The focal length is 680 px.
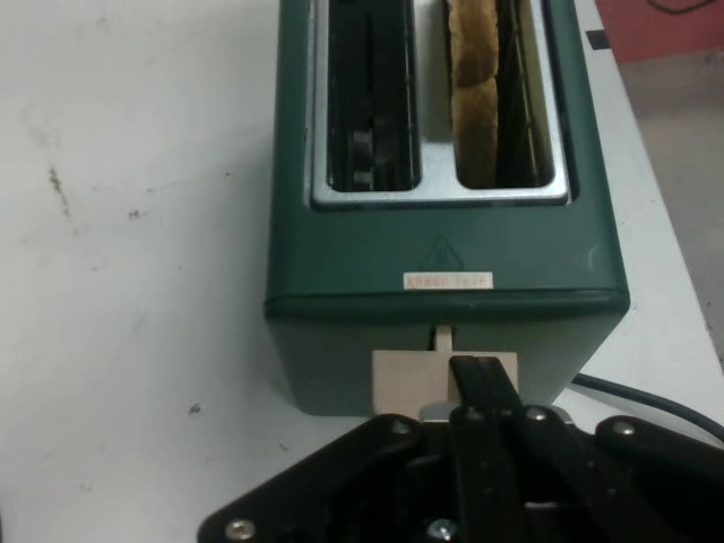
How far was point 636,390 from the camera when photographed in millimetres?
372

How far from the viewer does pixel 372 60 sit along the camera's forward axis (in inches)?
14.34

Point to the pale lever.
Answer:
(402,378)

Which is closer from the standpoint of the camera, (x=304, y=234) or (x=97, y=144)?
(x=304, y=234)

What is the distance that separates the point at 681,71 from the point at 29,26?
44.26 inches

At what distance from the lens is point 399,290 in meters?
0.23

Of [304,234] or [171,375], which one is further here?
[171,375]

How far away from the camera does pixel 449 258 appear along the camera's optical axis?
23.7 cm

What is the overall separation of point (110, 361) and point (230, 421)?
8.0cm

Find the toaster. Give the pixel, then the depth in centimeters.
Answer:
(441, 284), 23.3 centimeters

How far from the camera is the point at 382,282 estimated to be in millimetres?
234

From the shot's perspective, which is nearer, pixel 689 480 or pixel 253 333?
pixel 689 480

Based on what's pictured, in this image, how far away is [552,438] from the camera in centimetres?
12.7

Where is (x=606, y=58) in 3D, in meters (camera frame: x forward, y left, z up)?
(0.484, -0.171, 0.149)

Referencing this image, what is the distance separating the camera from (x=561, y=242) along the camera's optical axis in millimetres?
239

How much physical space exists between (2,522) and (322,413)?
0.17m

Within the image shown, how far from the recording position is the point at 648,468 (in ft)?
0.42

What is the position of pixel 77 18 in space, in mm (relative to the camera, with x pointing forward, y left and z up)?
(519, 214, 190)

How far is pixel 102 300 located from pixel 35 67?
0.20 meters
